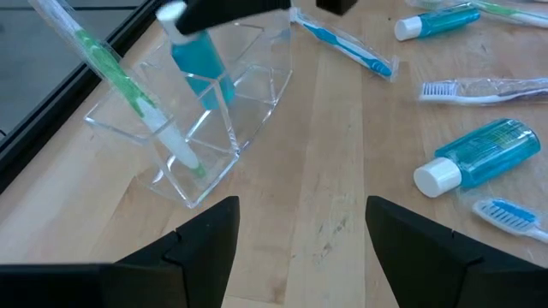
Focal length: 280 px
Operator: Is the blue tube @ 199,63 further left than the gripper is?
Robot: Yes.
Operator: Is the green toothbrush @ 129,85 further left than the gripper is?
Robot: Yes.
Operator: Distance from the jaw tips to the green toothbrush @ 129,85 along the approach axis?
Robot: 9 cm.
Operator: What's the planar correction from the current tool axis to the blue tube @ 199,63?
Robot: 7 cm left / 5 cm up.
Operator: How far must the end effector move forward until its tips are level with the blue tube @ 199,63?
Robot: 12 cm.
